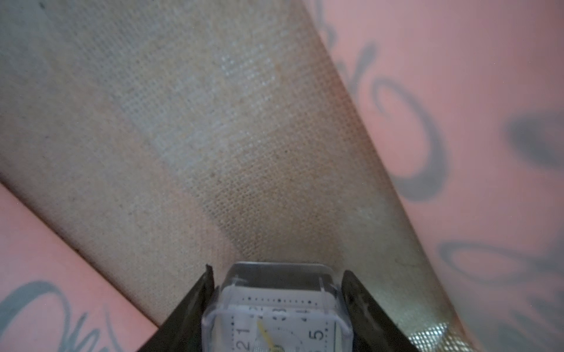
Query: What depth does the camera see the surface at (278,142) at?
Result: 8.2 cm
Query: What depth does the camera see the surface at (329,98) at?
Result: 7.5 cm
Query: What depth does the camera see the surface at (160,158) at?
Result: 8.8 cm
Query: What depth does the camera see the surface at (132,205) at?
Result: 9.7 cm
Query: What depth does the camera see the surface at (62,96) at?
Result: 8.1 cm
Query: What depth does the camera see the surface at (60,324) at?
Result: 11.4 cm
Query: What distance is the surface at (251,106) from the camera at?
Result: 7.7 cm
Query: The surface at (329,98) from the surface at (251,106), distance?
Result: 3.0 cm
